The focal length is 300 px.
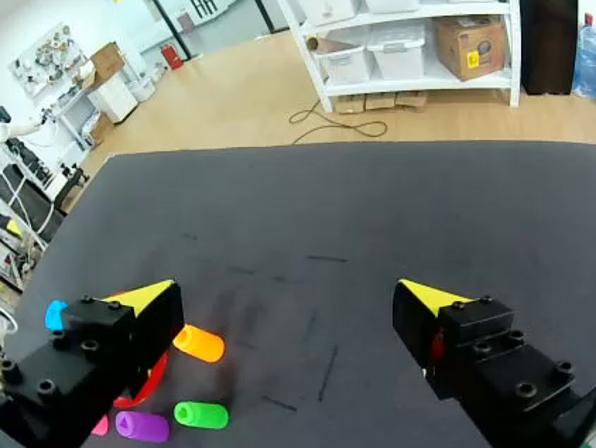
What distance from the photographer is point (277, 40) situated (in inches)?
113.01

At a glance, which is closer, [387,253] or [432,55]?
[387,253]

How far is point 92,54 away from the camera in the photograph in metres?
3.40

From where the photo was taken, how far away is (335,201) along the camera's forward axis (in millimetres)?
371

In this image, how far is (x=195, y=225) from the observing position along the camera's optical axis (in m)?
0.44

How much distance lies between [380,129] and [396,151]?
3.832ft

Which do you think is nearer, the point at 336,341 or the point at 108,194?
the point at 336,341

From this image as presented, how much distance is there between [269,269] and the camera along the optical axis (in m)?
0.35

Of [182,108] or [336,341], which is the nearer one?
[336,341]

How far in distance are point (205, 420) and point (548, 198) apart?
422mm

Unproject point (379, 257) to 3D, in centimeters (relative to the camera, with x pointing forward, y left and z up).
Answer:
(30.7, -8.5, -3.7)

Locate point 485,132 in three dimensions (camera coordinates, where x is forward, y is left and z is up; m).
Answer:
(1.162, -0.888, 0.403)

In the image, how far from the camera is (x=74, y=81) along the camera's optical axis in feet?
10.74

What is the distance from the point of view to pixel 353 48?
128.3 centimetres

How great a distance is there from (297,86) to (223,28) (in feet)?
8.32

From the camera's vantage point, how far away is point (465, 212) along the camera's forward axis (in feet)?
0.96

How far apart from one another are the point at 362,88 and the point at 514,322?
146.0 cm
